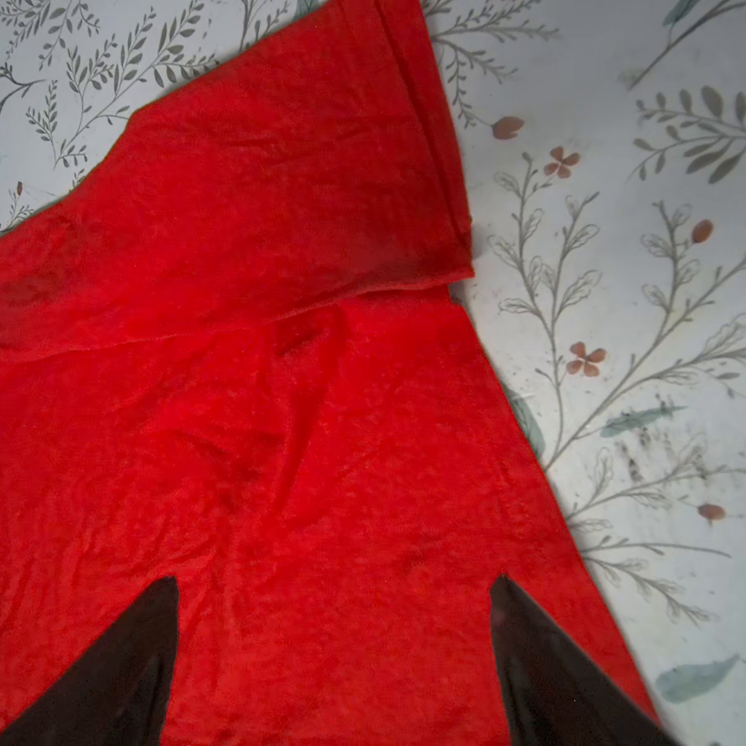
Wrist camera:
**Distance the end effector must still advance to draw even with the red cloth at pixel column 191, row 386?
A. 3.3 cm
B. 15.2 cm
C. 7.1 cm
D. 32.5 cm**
B

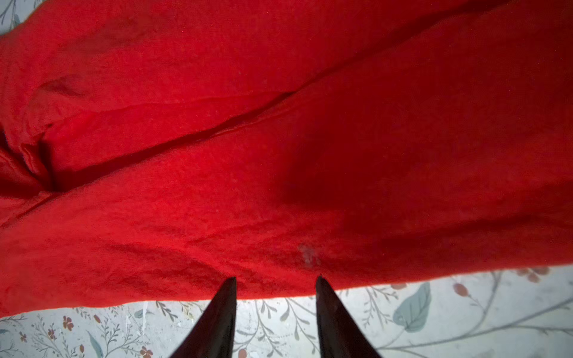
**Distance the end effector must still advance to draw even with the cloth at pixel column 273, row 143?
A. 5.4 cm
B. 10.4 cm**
A

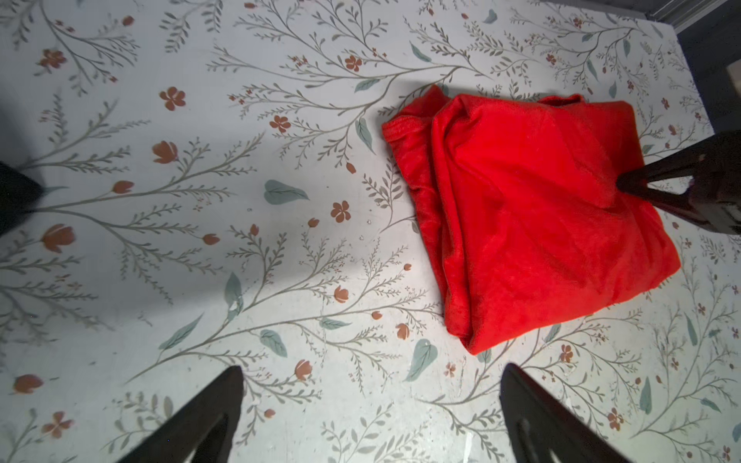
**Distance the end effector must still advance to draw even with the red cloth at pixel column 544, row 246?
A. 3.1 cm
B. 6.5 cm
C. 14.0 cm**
C

